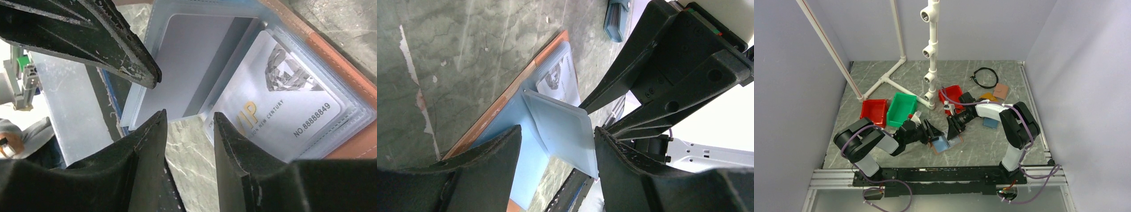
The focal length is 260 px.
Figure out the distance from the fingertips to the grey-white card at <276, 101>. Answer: 4.9 centimetres.
